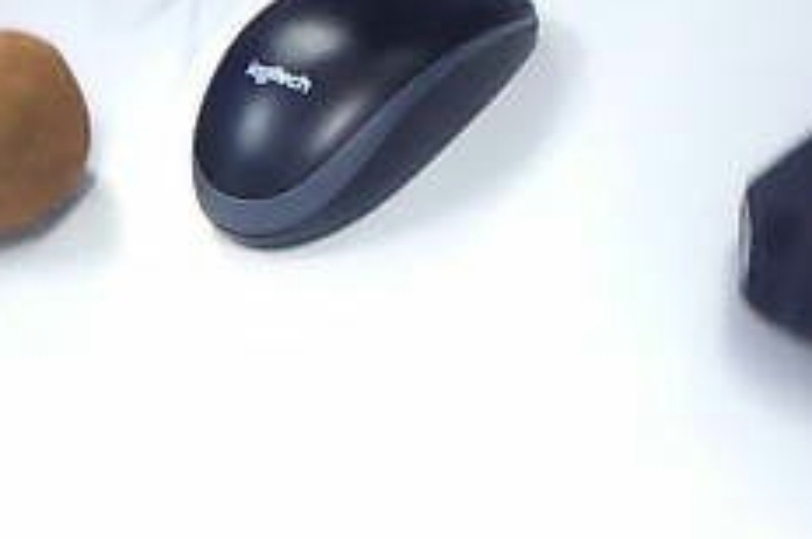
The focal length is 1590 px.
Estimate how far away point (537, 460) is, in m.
0.33
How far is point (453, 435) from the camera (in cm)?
33.6
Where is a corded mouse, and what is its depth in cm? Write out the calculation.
Pixel: (351, 82)
Edges: (269, 8), (422, 162)
Apparent size = sqrt((422 - 269)**2 + (162 - 8)**2) = 217 px
Physical size ~ 5.6 cm
Distance = focal length * physical size / apparent size = 1590 * 5.6 / 217 = 41.0 cm
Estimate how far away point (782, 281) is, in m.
0.31
